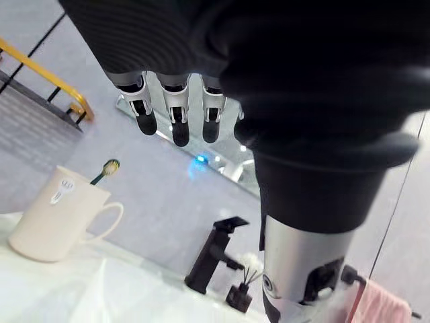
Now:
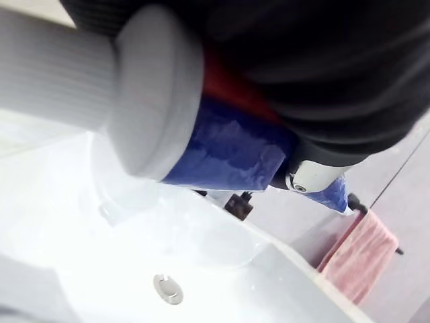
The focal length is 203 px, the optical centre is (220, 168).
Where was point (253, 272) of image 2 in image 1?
out of view
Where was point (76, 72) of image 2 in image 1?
out of view
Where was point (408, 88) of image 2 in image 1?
on the gripper
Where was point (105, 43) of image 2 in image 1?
out of view
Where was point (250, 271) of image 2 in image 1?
out of view
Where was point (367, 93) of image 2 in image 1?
on the gripper
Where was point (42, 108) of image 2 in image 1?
out of view
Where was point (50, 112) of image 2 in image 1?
out of view
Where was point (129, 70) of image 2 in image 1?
out of view
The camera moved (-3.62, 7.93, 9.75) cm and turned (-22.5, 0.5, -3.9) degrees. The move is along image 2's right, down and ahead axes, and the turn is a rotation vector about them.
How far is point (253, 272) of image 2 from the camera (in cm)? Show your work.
Match in image 1: out of view, so can't triangulate
Estimated depth ≈ 37.3 cm
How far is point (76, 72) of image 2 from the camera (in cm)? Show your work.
Match in image 1: out of view, so can't triangulate
Estimated depth ≈ 5.0 cm
